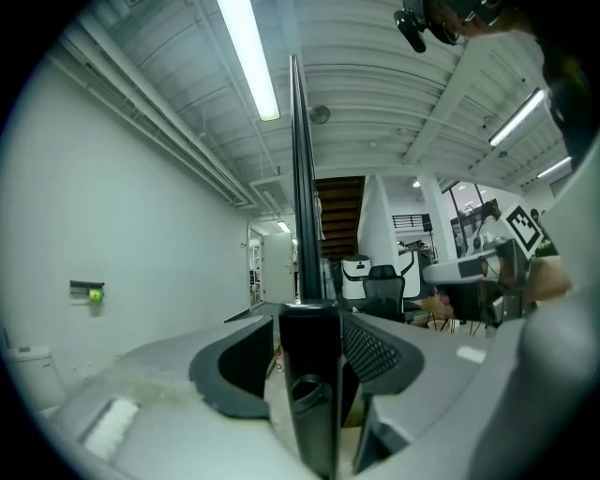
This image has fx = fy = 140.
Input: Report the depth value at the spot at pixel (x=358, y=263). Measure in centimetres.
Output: 253.8 cm
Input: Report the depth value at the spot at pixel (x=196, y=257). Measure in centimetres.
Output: 167.3 cm
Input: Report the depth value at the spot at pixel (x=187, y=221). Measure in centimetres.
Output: 156.5 cm
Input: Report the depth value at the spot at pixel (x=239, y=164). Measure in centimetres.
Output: 200.0 cm
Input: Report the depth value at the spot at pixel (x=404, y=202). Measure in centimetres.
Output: 583.7 cm
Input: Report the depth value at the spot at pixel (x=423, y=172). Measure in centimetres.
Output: 179.0 cm
